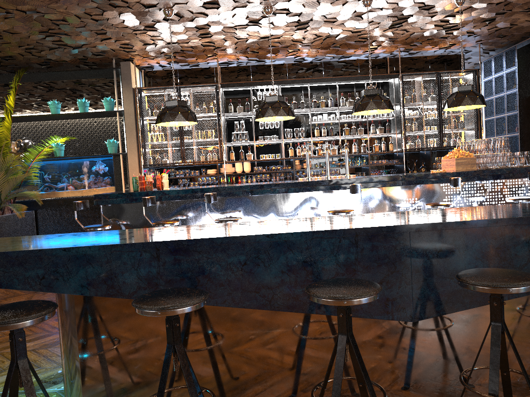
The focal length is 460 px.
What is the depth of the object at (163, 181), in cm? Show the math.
Endpoints: (164, 169), (162, 190)
Real size ≈ 28.1 cm
Size in pixels = √((164 − 162)² + (190 − 169)²) = 21 px
Depth = focal length × real size ÷ size in pixels = 460 × 28.1 ÷ 21 = 615.5 cm
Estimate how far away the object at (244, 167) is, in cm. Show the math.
Endpoints: (235, 167), (251, 167)
Real size ≈ 31.6 cm
Size in pixels = 251 − 235 = 16 px
Depth = focal length × real size ÷ size in pixels = 460 × 31.6 ÷ 16 = 908.5 cm
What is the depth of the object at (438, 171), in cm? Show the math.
Endpoints: (430, 172), (446, 170)
Real size ≈ 21.8 cm
Size in pixels = √((446 − 430)² + (172 − 170)²) = 16 px
Depth = focal length × real size ÷ size in pixels = 460 × 21.8 ÷ 16 = 626.8 cm
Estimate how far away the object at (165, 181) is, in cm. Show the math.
Endpoints: (164, 169), (165, 190)
Real size ≈ 27.5 cm
Size in pixels = √((165 − 164)² + (190 − 169)²) = 21 px
Depth = focal length × real size ÷ size in pixels = 460 × 27.5 ÷ 21 = 602.4 cm
